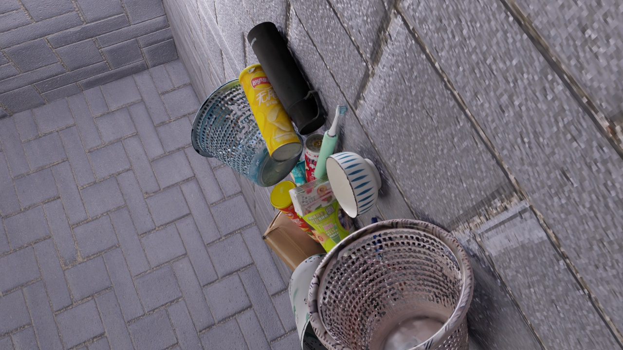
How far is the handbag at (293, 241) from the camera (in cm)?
122.6
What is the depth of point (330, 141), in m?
0.846
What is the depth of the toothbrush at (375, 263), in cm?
89.5
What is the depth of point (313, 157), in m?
0.952
